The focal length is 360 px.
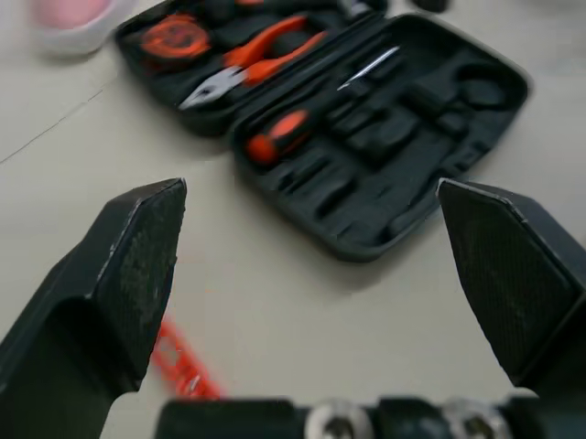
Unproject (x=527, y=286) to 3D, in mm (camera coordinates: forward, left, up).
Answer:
(63, -41, -12)

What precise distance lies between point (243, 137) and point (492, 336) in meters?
0.238

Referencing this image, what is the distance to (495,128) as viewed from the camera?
0.311m

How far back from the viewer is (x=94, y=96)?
1.128ft

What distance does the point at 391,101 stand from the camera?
31.8cm

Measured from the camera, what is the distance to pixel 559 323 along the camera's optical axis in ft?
0.186

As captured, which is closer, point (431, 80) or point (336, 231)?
point (336, 231)

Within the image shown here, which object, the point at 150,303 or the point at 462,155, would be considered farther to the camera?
the point at 462,155

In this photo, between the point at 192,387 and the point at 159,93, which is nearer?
the point at 192,387

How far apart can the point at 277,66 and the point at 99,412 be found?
299mm

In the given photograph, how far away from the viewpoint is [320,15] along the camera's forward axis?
363mm

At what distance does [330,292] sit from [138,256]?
18.3 centimetres

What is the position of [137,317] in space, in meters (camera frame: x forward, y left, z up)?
(0.066, 0.029, -0.018)

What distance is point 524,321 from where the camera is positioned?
6.4cm

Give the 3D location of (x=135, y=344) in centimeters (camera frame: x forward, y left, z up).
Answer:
(6.5, 2.9, -2.3)

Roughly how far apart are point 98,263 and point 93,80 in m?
0.371

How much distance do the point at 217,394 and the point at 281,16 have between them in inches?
13.72

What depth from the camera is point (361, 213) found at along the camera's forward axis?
0.257 metres

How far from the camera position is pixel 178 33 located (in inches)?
13.41

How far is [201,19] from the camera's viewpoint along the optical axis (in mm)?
354

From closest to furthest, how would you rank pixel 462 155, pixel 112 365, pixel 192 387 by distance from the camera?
1. pixel 112 365
2. pixel 192 387
3. pixel 462 155

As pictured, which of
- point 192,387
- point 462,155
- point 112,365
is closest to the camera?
point 112,365

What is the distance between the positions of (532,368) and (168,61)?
345 mm
